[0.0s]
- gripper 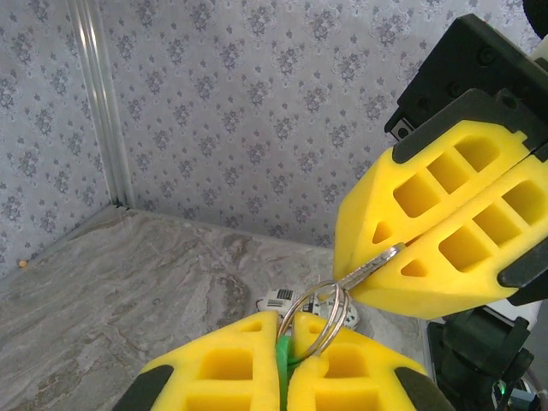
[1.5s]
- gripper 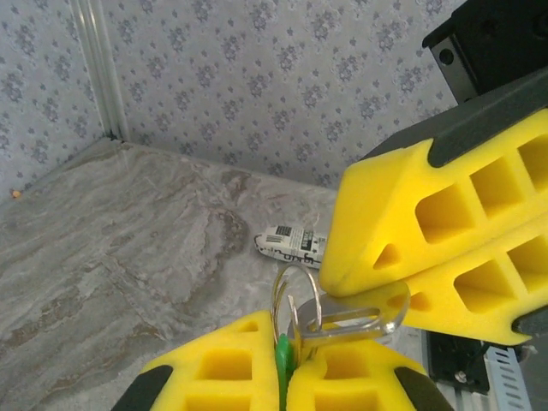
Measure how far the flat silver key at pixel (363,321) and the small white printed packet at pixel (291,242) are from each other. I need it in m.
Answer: Approximately 0.461 m
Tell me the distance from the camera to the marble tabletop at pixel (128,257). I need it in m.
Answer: Approximately 0.523 m
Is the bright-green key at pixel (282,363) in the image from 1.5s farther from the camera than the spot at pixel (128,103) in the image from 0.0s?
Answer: No
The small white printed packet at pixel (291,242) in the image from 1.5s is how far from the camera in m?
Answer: Approximately 0.525 m
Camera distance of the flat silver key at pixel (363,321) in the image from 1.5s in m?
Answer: Approximately 0.066 m
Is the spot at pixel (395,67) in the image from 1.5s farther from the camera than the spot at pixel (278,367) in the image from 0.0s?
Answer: Yes
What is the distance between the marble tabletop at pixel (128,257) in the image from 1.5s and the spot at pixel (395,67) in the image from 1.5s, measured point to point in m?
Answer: Approximately 0.558 m
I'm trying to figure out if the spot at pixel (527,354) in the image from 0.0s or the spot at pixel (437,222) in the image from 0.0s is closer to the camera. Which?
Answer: The spot at pixel (437,222) in the image from 0.0s
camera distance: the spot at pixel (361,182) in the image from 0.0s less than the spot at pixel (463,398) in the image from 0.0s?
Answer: Yes
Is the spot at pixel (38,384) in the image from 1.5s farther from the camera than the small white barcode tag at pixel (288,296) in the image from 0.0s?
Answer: No
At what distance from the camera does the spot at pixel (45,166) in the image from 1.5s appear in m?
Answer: Approximately 0.686 m
